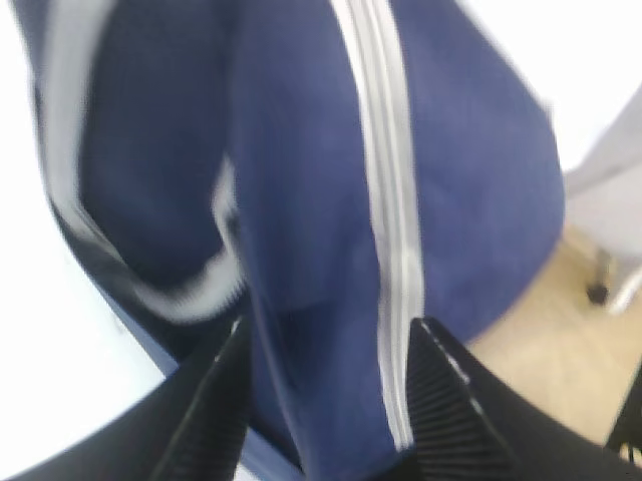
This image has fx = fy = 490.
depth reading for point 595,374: 1.247 m
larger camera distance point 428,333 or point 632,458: point 632,458
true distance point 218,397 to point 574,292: 1.393 m
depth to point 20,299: 0.306 m
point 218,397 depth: 0.087 m
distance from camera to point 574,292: 1.297 m
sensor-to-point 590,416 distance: 1.211 m
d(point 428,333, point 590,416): 1.347 m
